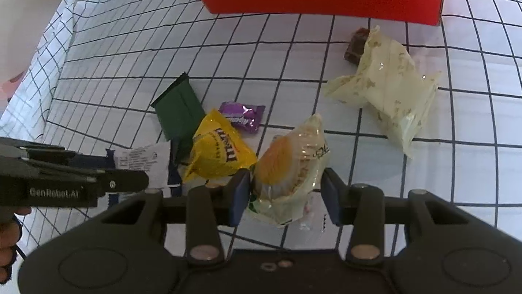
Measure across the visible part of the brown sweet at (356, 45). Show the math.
True span ≈ 3.3 cm
Endpoints: (349, 62), (364, 27)
Span in the image = sqrt((364 - 349)^2 + (62 - 27)^2) = 38 px
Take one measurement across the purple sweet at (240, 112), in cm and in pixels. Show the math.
True span ≈ 2.4 cm
Endpoints: (239, 130), (242, 103)
Span in the image = sqrt((242 - 239)^2 + (130 - 103)^2) = 27 px
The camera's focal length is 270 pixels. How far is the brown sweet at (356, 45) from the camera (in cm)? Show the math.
Depth = focal length * true span / span in the image = 270 * 3.3 / 38 = 23.4 cm
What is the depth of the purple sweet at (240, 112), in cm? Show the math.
Depth = focal length * true span / span in the image = 270 * 2.4 / 27 = 24.0 cm
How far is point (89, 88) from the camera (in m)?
0.35
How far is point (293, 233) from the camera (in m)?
0.18
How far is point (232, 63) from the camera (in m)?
0.28
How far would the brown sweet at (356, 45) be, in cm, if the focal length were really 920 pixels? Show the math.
Depth = focal length * true span / span in the image = 920 * 3.3 / 38 = 79.9 cm
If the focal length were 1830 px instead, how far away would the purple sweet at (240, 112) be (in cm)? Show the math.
Depth = focal length * true span / span in the image = 1830 * 2.4 / 27 = 162.7 cm
